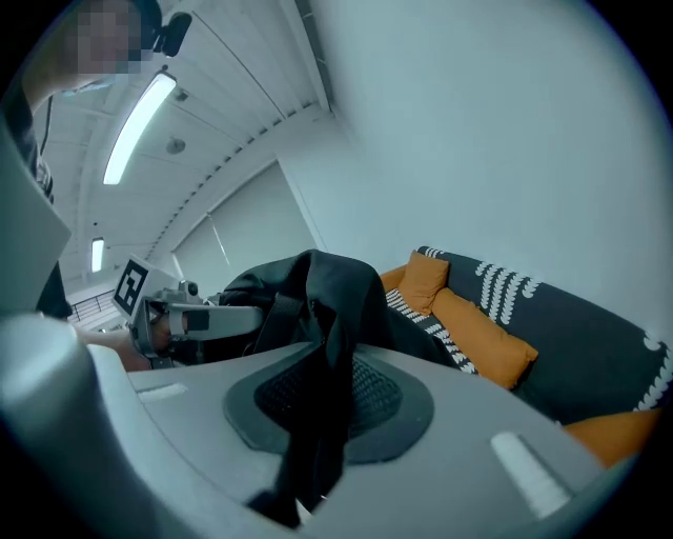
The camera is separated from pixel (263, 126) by 162.3 centimetres.
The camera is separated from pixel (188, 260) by 276.4 centimetres.
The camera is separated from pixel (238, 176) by 201.3 centimetres.
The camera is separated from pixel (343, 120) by 158.5 centimetres.
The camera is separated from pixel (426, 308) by 85.6 centimetres.
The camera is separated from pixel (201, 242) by 260.3 centimetres.
